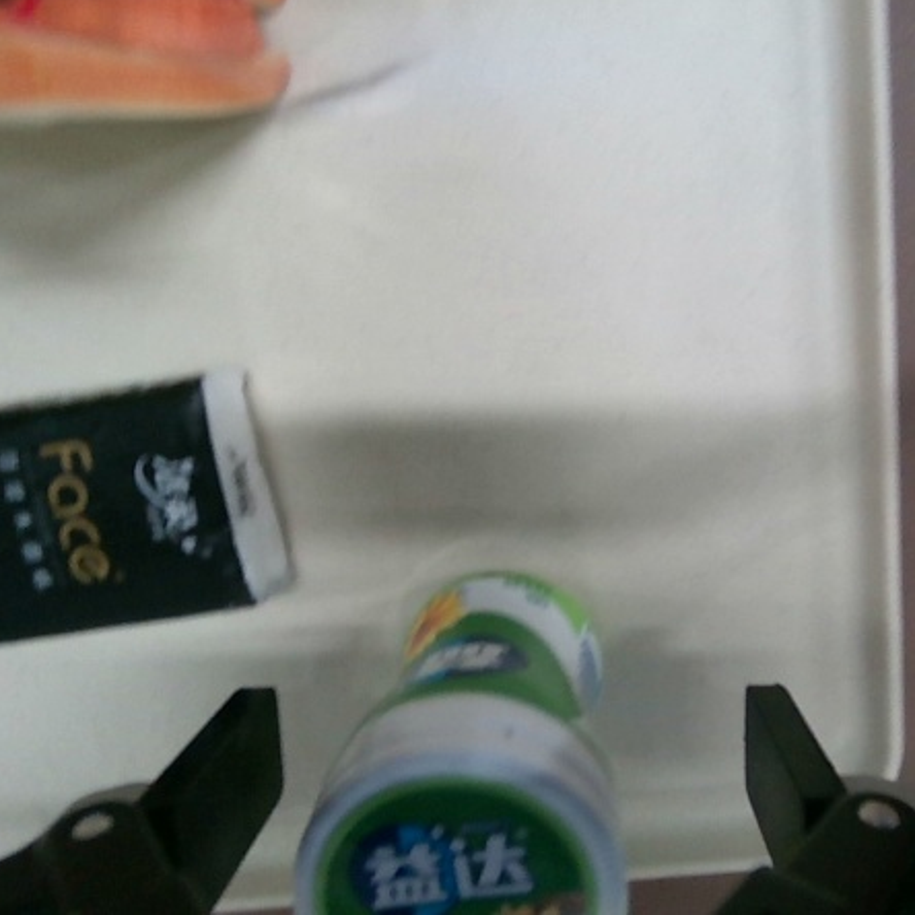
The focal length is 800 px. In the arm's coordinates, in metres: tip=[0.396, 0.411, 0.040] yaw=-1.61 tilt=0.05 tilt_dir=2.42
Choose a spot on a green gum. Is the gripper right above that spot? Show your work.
Green gum: pixel (489, 794)
Spot straight below the gripper: (519, 694)
Gap right in the picture ≈ -0.001 m
Gap up in the picture ≈ 0.003 m
Picture right, in the arm's axes = (cos(yaw), sin(yaw)) = (cos(-1.61), sin(-1.61)) = (-0.039, -0.999)
Picture up, in the arm's axes = (-sin(yaw), cos(yaw)) = (0.999, -0.039)
Move = gap right × picture right + gap up × picture up = -0.001 × (-0.039, -0.999) + 0.003 × (0.999, -0.039) = (0.003, 0.001) m
Goal = tip + move = (0.396, 0.411) + (0.003, 0.001) = (0.399, 0.412) m
Distance to move = √(0.003² + 0.001²) = 0.003 m
Lined up (within 0.02 m)? 0.003 < 0.02, so yes
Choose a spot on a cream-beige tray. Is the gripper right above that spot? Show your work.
Cream-beige tray: pixel (623, 235)
Spot straight below the gripper: (519, 694)
Gap right in the picture ≈ 0.023 m
Gap up in the picture ≈ 0.090 m
Picture right, in the arm's axes = (cos(yaw), sin(yaw)) = (cos(-1.61), sin(-1.61)) = (-0.039, -0.999)
Picture up, in the arm's axes = (-sin(yaw), cos(yaw)) = (0.999, -0.039)
Move = gap right × picture right + gap up × picture up = 0.023 × (-0.039, -0.999) + 0.090 × (0.999, -0.039) = (0.089, -0.026) m
Goal = tip + move = (0.396, 0.411) + (0.089, -0.026) = (0.485, 0.385) m
Distance to move = √(0.089² + (-0.026)²) = 0.093 m
Lined up (within 0.02 m)? 0.093 ≥ 0.02, so no
